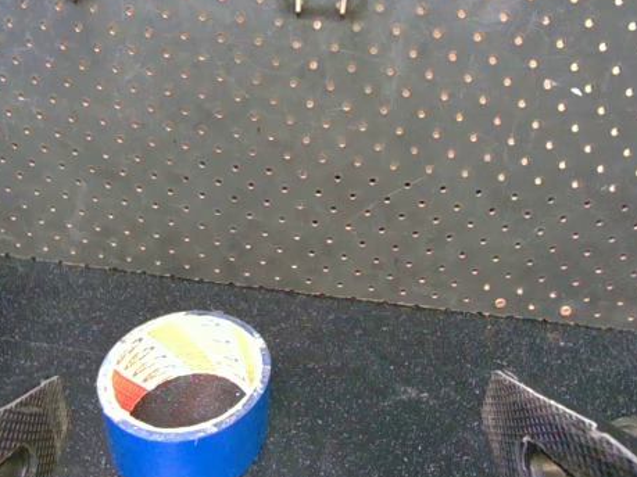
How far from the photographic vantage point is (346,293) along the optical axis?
382mm

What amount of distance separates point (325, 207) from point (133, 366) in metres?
0.18

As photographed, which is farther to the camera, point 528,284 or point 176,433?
point 528,284

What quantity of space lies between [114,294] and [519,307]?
327mm

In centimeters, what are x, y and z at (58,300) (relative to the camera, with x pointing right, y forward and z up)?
(-20.7, 34.3, -4.9)

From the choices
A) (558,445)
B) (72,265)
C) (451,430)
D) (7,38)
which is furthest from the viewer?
(72,265)

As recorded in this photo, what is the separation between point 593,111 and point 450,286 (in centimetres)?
15.4

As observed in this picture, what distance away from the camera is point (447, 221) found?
349 mm

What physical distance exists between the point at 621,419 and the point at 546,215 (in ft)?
0.46

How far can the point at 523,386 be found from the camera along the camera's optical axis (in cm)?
9.1

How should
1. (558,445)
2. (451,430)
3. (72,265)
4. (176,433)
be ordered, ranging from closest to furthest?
(558,445)
(176,433)
(451,430)
(72,265)

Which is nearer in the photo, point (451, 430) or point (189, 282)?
point (451, 430)

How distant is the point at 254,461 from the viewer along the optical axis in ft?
0.81

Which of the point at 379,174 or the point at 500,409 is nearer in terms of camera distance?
the point at 500,409

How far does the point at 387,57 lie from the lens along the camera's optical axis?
30.1 cm

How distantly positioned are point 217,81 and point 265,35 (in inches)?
1.81

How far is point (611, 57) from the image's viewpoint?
29.5 centimetres

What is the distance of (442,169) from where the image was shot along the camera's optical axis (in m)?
0.33

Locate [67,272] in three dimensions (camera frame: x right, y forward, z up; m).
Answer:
(-0.218, 0.375, -0.029)

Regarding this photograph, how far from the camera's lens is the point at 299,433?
0.27 meters

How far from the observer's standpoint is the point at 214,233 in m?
0.37

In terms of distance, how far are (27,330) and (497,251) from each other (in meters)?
0.35

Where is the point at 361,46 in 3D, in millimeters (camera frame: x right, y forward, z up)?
(27, 299, 125)
